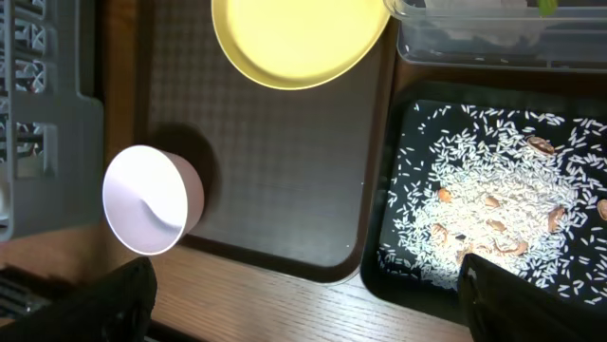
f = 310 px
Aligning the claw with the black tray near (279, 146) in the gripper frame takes 0.9 inches left and 1.6 inches down.
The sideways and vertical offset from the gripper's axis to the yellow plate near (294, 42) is 0.3 inches left and 2.3 inches up.
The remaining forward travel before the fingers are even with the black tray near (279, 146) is 9.2 inches.
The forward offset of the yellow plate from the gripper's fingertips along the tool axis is 10.3 inches.
